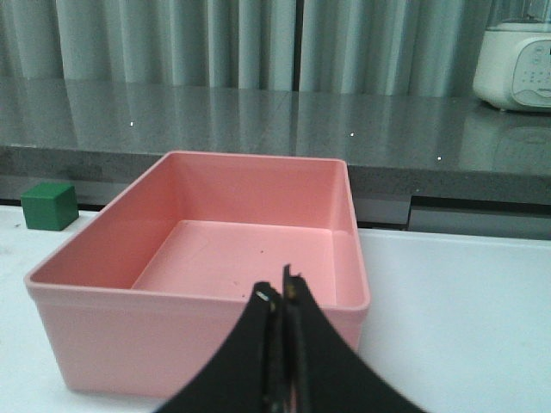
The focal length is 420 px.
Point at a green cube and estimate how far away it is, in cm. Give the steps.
Position in the image: (48, 204)
Endpoints: (49, 183), (49, 230)
Span in pixels = 230 - 183 = 47 px
True span: about 6.5 cm
Distance = focal length * true span / span in pixels = 420 * 6.5 / 47 = 58.1 cm
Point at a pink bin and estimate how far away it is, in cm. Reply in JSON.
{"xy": [142, 294], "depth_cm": 28.8}
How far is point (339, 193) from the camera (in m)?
0.553
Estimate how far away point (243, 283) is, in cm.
47.5
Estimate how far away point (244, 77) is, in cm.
117.2
